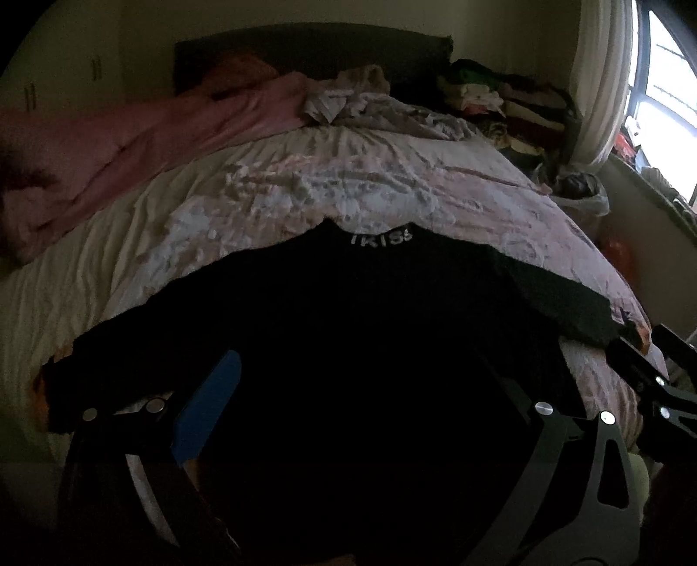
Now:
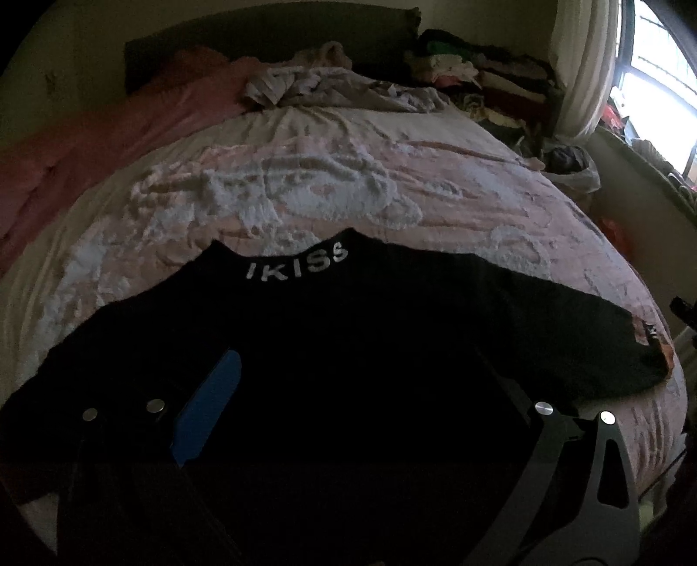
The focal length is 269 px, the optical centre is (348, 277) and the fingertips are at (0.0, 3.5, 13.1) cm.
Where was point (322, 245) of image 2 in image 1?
[397, 229]
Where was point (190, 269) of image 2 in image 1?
[309, 234]
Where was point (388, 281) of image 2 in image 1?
[437, 253]
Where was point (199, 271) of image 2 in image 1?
[315, 236]
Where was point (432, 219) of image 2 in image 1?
[462, 223]
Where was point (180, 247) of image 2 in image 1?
[295, 221]
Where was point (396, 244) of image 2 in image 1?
[440, 234]
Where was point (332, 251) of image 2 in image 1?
[403, 233]
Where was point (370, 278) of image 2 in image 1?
[427, 251]
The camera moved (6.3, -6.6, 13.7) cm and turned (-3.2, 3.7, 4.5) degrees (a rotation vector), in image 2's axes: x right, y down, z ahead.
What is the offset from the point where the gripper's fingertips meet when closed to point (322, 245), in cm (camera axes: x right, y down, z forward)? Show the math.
Match in image 1: (397, 229)
Lens distortion: small
Corrected for the turn = (397, 229) rotated by (3.2, -3.7, -4.5) degrees = (375, 211)
Shift in x = 375 - 322 = 53 px
Pixels from centre = 375 - 348 = 27 px
Depth = (focal length · move right - pixels from centre · move ahead) / shift = (269 · 6.3 - 27 · 13.7) / 53 = (1694.7 - 369.9) / 53 = 1324.8 / 53 = 25.0 cm
Right of the camera = (x - centre x) · depth / focal length = (322 - 348) · 25.0 / 269 = -2.4 cm
Down from the camera = (y - centre y) · depth / focal length = (245 - 277) · 25.0 / 269 = -3.0 cm
From the fingertips = (right, down, depth) - fingertips = (-2.4, -3.0, 25.0) - (0.0, 3.5, 13.1) = (-2.4, -6.5, 11.9) cm
Would the fingertips close on that exact spot? no
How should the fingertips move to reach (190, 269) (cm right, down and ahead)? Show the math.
Match in image 1: (309, 234)
Lens distortion: too large to triangulate
Estimated depth ≈ 21.0 cm
Right of the camera ≈ -14.1 cm
Down from the camera ≈ -0.7 cm
From the fingertips = (right, down, depth) - fingertips = (-14.1, -0.7, 21.0) - (0.0, 3.5, 13.1) = (-14.1, -4.2, 7.9) cm
Would the fingertips close on that exact spot? no
